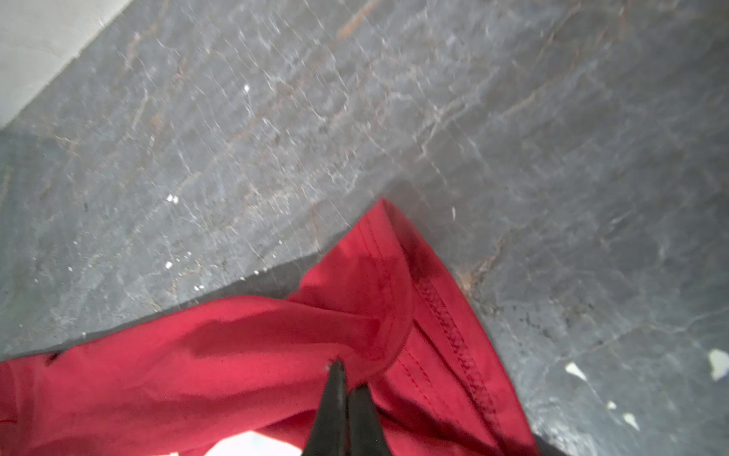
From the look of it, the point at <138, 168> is 23.9 centimetres from the camera.
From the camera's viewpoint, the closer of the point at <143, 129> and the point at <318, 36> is the point at <318, 36>.
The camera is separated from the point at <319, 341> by 15.5 centimetres.
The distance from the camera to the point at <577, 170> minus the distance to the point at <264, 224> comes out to -6.4 centimetres.
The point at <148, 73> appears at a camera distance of 24.3 centimetres.
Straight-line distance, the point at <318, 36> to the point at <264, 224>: 12.9 centimetres.
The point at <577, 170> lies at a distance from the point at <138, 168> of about 32.8 centimetres.
